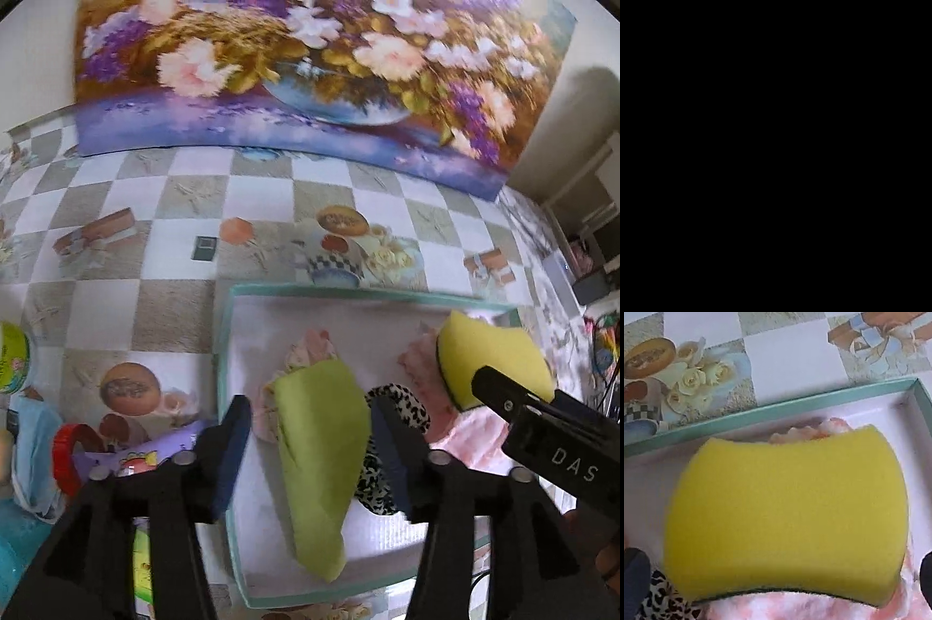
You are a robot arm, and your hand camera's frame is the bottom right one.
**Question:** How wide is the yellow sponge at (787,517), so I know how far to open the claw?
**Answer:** 63 mm or so.

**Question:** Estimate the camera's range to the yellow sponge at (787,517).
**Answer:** 127 mm or so.

